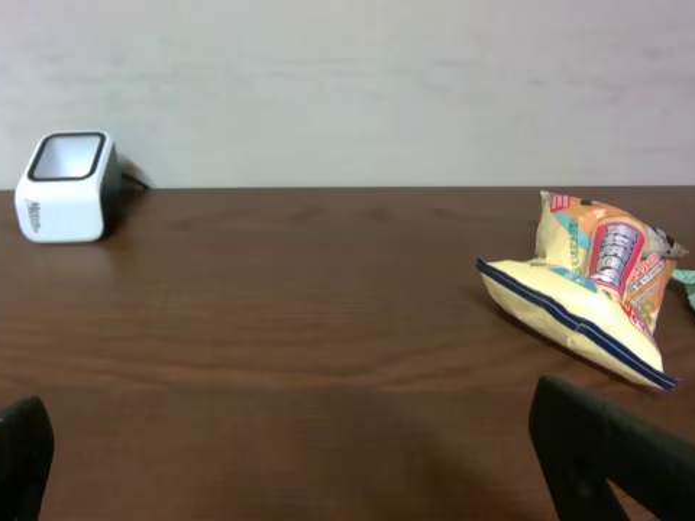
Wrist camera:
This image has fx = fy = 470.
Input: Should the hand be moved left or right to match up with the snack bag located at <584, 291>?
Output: Right, as far as I can tell.
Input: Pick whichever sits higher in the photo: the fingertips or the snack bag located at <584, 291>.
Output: The snack bag located at <584, 291> is higher in the photo.
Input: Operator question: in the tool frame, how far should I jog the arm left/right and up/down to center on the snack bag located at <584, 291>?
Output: Go 210 mm right and 84 mm down.
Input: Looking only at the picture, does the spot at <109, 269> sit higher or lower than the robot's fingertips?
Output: The spot at <109, 269> is higher in the picture.
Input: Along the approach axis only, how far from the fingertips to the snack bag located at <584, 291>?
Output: Something like 215 mm.
